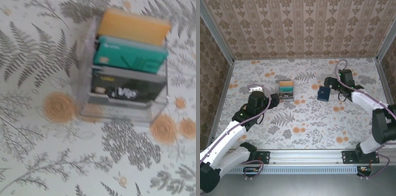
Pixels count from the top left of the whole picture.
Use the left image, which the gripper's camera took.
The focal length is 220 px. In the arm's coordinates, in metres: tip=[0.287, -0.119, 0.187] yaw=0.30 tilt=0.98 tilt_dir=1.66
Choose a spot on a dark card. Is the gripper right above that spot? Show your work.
Dark card: pixel (127, 89)
Spot straight below the gripper: (44, 175)
Gap right in the image ≈ 0.088 m
Gap up in the image ≈ 0.094 m
Image right, in the arm's axes = (cos(yaw), sin(yaw)) = (cos(0.30), sin(0.30)) = (0.955, 0.296)
Image up, in the arm's axes = (-sin(yaw), cos(yaw)) = (-0.296, 0.955)
Move = gap right · image right + gap up · image up = 0.088 · (0.955, 0.296) + 0.094 · (-0.296, 0.955) = (0.056, 0.116) m
Target = tip + move = (0.287, -0.119) + (0.056, 0.116) = (0.343, -0.003) m
Length of the move = √(0.056² + 0.116²) = 0.129 m
Lined up (within 0.02 m)? 0.129 ≥ 0.02, so no
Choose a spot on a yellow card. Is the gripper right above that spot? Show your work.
Yellow card: pixel (134, 27)
Spot straight below the gripper: (44, 175)
Gap right in the image ≈ 0.087 m
Gap up in the image ≈ 0.164 m
Image right, in the arm's axes = (cos(yaw), sin(yaw)) = (cos(0.30), sin(0.30)) = (0.955, 0.296)
Image up, in the arm's axes = (-sin(yaw), cos(yaw)) = (-0.296, 0.955)
Move = gap right · image right + gap up · image up = 0.087 · (0.955, 0.296) + 0.164 · (-0.296, 0.955) = (0.035, 0.182) m
Target = tip + move = (0.287, -0.119) + (0.035, 0.182) = (0.322, 0.063) m
Length of the move = √(0.035² + 0.182²) = 0.185 m
Lined up (within 0.02 m)? 0.185 ≥ 0.02, so no
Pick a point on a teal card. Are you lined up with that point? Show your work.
Teal card: pixel (131, 54)
Spot straight below the gripper: (44, 175)
Gap right in the image ≈ 0.087 m
Gap up in the image ≈ 0.132 m
Image right, in the arm's axes = (cos(yaw), sin(yaw)) = (cos(0.30), sin(0.30)) = (0.955, 0.296)
Image up, in the arm's axes = (-sin(yaw), cos(yaw)) = (-0.296, 0.955)
Move = gap right · image right + gap up · image up = 0.087 · (0.955, 0.296) + 0.132 · (-0.296, 0.955) = (0.044, 0.152) m
Target = tip + move = (0.287, -0.119) + (0.044, 0.152) = (0.331, 0.033) m
Length of the move = √(0.044² + 0.152²) = 0.158 m
Lined up (within 0.02 m)? 0.158 ≥ 0.02, so no
